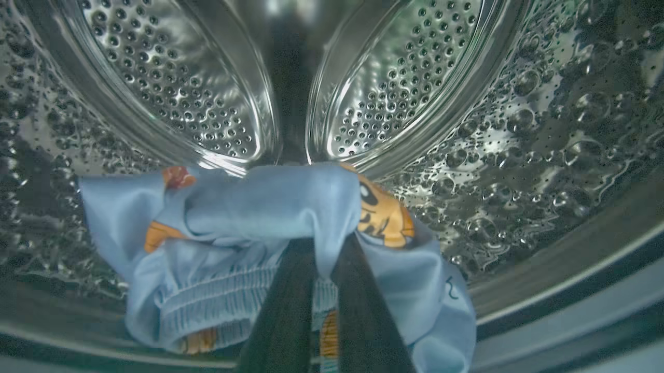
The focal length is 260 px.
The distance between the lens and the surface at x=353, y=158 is 364 millimeters.
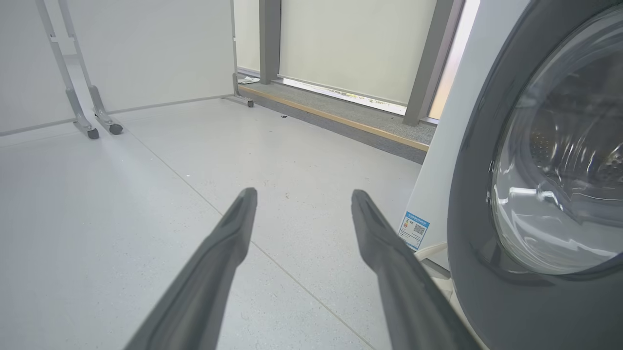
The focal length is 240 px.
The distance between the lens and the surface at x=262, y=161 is 1183 millimeters.
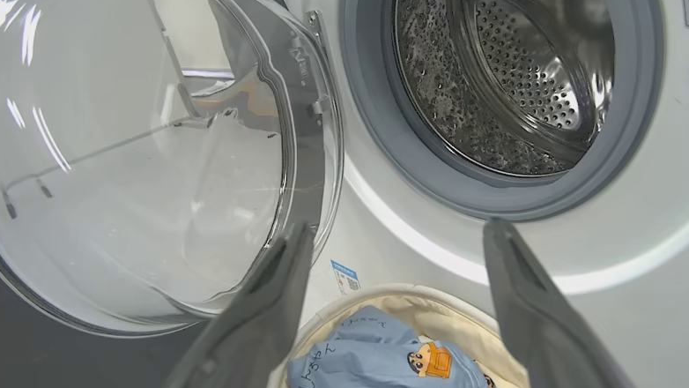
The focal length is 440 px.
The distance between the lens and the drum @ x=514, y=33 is 687 millimeters.
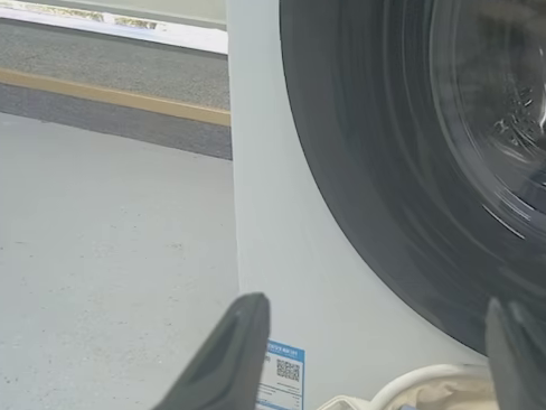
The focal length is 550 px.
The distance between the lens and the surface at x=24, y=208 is 1121 millimeters.
